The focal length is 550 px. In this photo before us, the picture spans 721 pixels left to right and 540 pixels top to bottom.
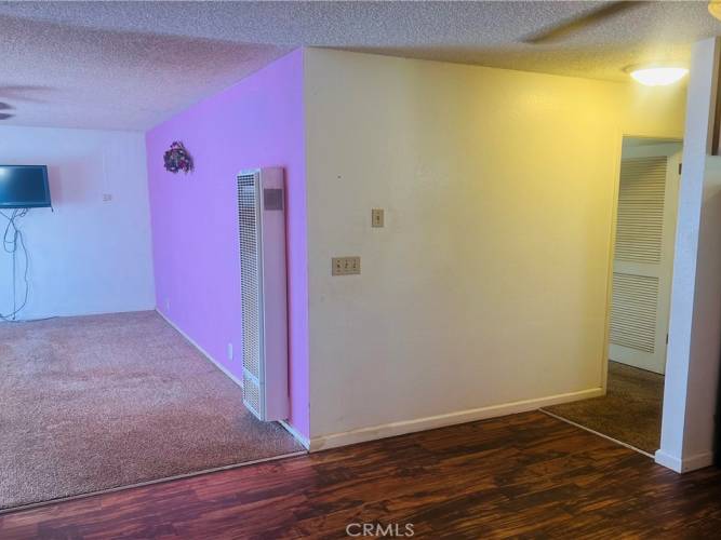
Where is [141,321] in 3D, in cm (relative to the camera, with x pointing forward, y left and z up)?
(651, 256, -60)

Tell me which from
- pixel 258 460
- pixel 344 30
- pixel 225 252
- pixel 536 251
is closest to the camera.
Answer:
pixel 344 30

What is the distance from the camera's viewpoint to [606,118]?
3725mm

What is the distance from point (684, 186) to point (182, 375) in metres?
3.82

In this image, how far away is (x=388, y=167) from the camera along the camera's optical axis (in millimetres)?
3186

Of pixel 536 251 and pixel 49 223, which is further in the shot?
pixel 49 223

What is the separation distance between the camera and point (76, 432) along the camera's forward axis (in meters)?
3.45

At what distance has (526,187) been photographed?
357 centimetres

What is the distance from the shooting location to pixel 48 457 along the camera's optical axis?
312 centimetres

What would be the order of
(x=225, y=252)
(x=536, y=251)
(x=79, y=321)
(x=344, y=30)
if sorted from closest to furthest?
(x=344, y=30) → (x=536, y=251) → (x=225, y=252) → (x=79, y=321)

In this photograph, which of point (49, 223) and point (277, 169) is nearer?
point (277, 169)

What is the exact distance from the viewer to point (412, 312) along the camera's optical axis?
335cm

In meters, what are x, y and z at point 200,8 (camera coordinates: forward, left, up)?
(2.27, 0.65, 1.07)

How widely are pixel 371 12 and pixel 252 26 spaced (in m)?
0.59

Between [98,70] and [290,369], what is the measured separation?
2.21m

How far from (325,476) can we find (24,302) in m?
5.35

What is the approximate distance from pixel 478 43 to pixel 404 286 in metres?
1.40

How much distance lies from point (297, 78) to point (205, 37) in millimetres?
510

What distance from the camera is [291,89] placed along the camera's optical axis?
3.09m

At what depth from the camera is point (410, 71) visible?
316cm

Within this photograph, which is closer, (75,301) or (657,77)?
(657,77)

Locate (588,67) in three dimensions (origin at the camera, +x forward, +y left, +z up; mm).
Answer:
(3286, -1382, 1227)

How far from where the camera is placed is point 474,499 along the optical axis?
2.67m
